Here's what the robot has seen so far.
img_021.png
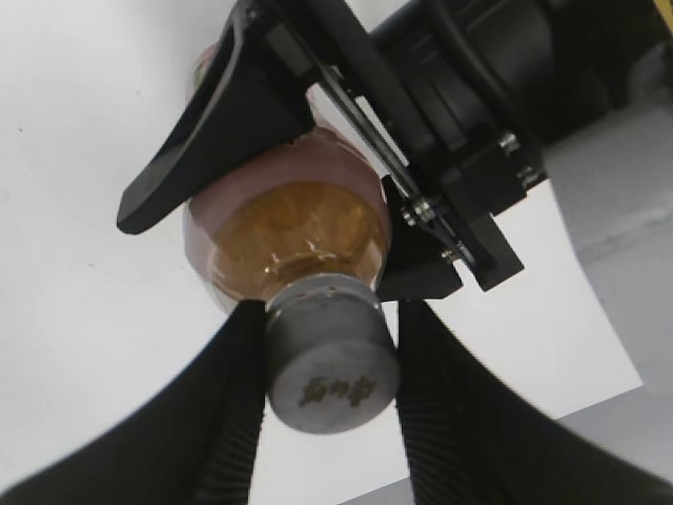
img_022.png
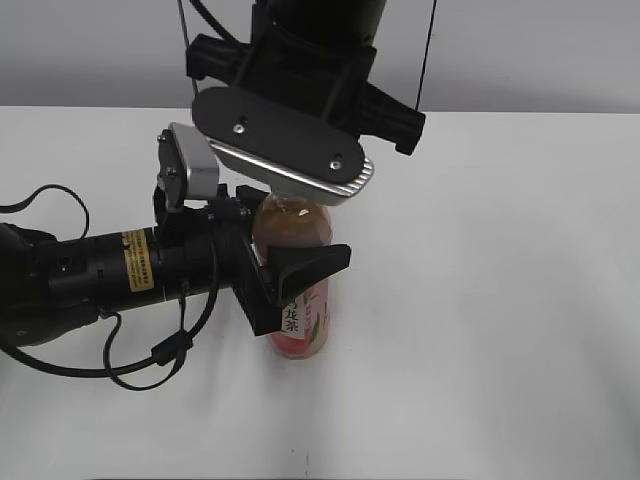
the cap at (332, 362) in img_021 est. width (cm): 3
